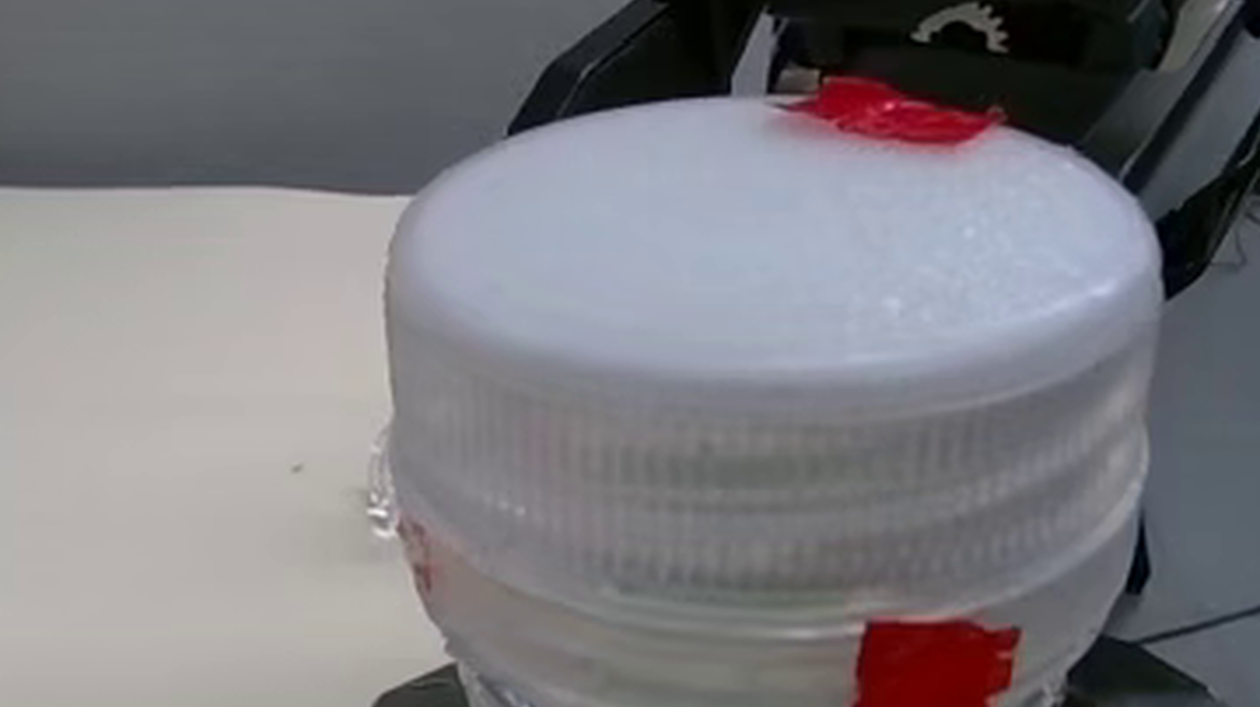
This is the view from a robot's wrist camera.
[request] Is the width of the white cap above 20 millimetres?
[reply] yes
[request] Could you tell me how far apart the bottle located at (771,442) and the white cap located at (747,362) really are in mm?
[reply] 3
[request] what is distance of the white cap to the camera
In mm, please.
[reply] 55
